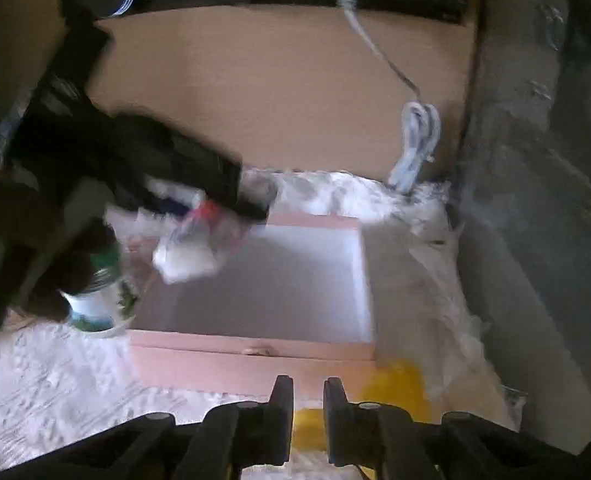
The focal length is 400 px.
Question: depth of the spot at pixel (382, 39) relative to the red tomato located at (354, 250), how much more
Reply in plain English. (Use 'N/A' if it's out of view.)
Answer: N/A

